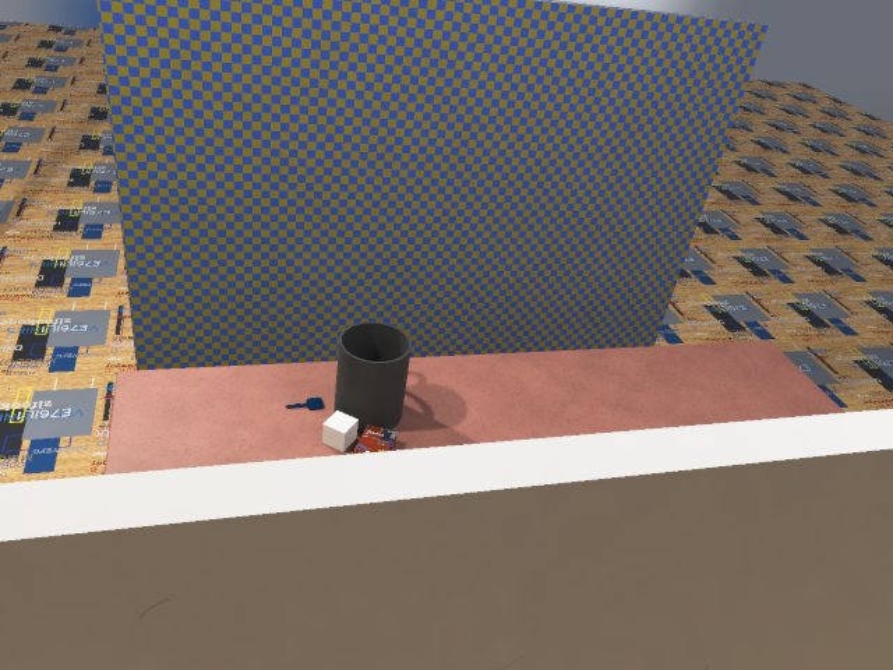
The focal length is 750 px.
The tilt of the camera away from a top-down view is 57 deg.
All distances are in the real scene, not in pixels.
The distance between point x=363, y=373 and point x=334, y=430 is 80 mm.
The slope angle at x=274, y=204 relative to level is 90 deg.
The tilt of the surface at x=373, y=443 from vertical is 90 deg.
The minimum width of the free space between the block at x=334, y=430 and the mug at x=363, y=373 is 9 mm.
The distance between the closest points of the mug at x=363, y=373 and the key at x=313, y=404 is 14 mm.
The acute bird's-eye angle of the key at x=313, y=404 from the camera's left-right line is 19 deg.
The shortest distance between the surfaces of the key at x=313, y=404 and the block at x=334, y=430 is 43 mm.
